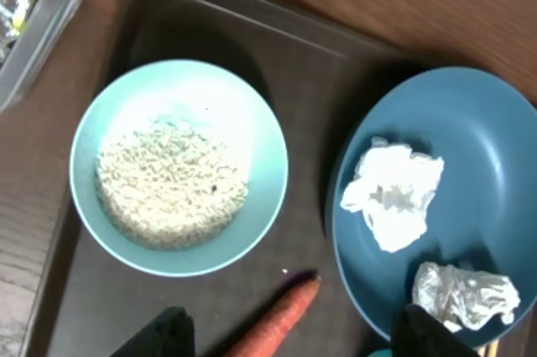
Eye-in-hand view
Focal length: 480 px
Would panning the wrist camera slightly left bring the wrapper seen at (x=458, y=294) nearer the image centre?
no
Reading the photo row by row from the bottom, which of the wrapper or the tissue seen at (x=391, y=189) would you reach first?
the wrapper
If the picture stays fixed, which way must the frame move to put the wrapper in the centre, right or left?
right
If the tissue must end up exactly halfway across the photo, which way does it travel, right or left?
left
